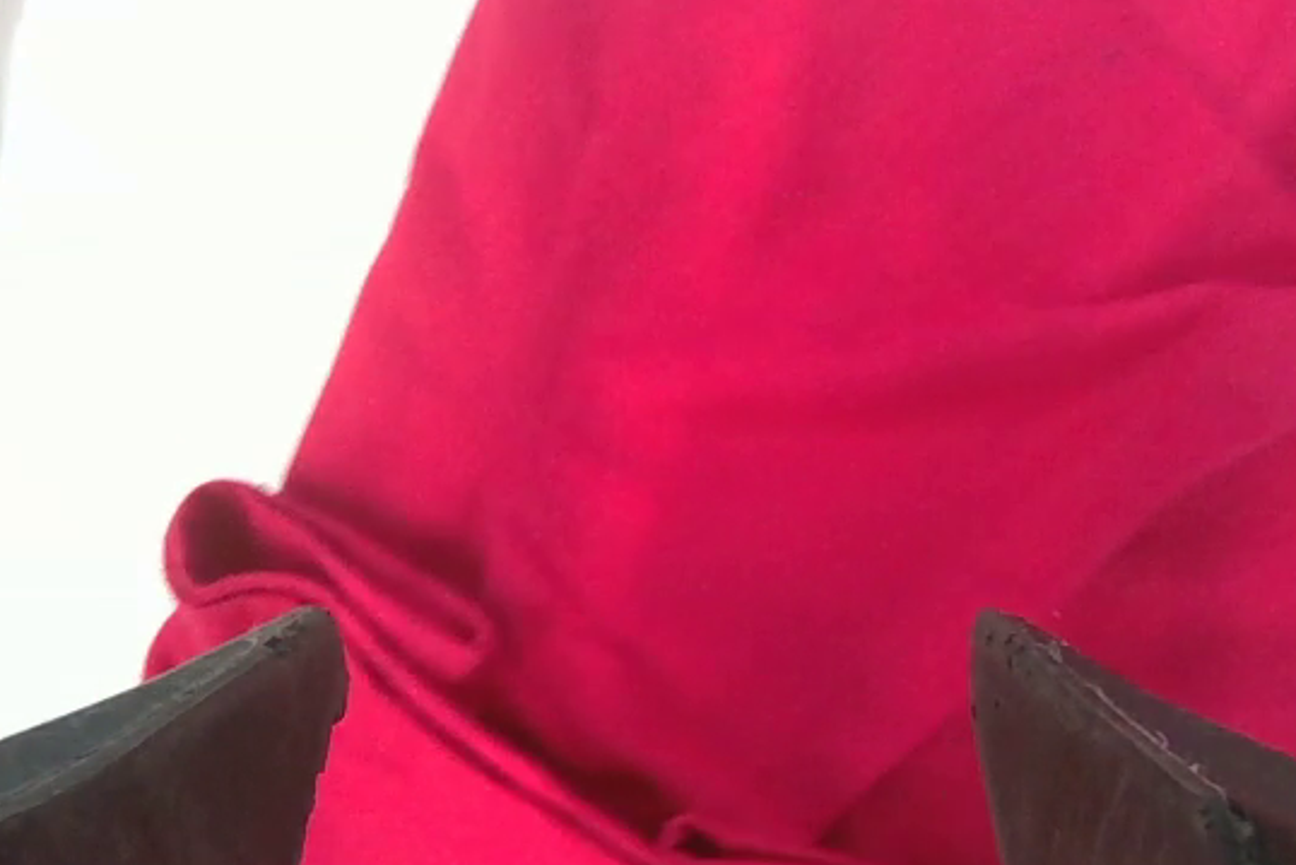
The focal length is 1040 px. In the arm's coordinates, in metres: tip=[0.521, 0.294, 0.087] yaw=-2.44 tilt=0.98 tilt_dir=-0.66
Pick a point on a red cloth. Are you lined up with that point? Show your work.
Red cloth: at (1111, 290)
Where the gripper would land, going straight down: (753, 625)
Gap right in the image ~ 0.069 m
Gap up in the image ~ 0.060 m
Image right, in the arm's axes = (cos(yaw), sin(yaw)) = (cos(-2.44), sin(-2.44)) = (-0.764, -0.645)
Image up, in the arm's axes = (-sin(yaw), cos(yaw)) = (0.645, -0.764)
Move = gap right * image right + gap up * image up = 0.069 * (-0.764, -0.645) + 0.060 * (0.645, -0.764) = (-0.014, -0.090) m
Goal = tip + move = (0.521, 0.294) + (-0.014, -0.090) = (0.507, 0.204) m
Length of the move = sqrt((-0.014)**2 + (-0.090)**2) = 0.091 m
Lined up (within 0.02 m)? 0.091 >= 0.02, so no
